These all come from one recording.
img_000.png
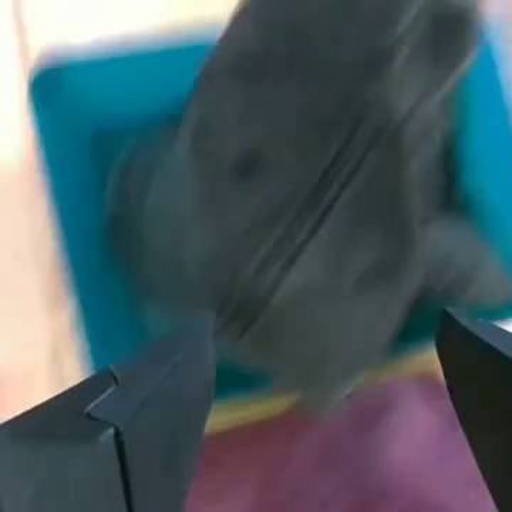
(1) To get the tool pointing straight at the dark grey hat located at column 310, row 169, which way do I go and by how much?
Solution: left: 0.4 cm, up: 2.3 cm
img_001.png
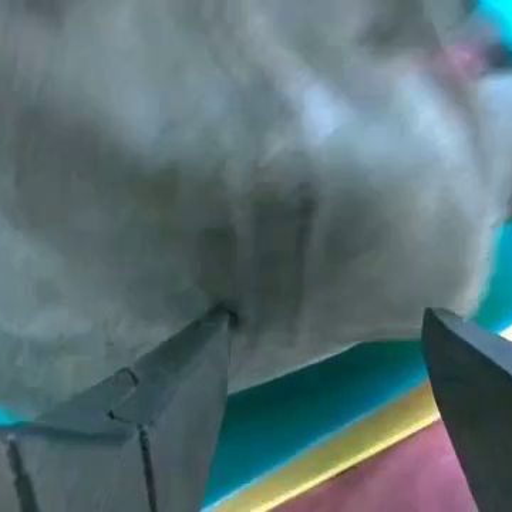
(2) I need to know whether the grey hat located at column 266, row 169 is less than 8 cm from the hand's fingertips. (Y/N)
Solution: Y
